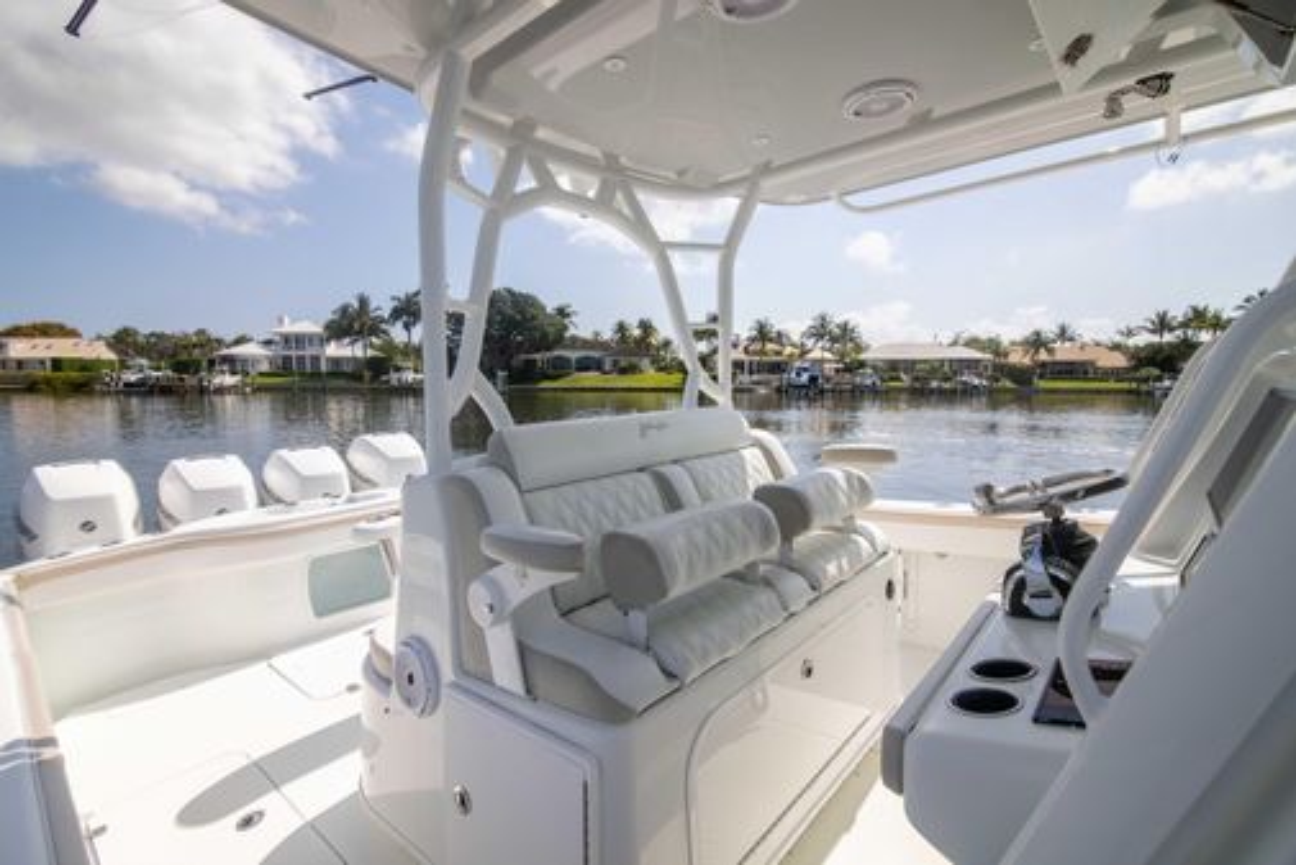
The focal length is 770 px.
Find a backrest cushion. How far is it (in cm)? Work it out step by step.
Position in the image: (612, 445)
Edge pixels: (491, 460), (745, 427)
Size in the image = √((745 - 491)² + (460 - 427)²) = 256 px
True size ≈ 82.5 cm
Distance = focal length × true size / size in the image = 770 × 82.5 / 256 = 248.1 cm
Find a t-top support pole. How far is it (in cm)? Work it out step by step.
Position in the image: (434, 257)
Edge pixels: (429, 473), (450, 52)
Size in the image = √((450 - 429)² + (473 - 52)²) = 422 px
True size ≈ 116.7 cm
Distance = focal length × true size / size in the image = 770 × 116.7 / 422 = 212.9 cm
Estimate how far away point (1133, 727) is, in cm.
92.7
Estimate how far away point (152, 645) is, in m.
3.250
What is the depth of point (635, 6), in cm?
194.2
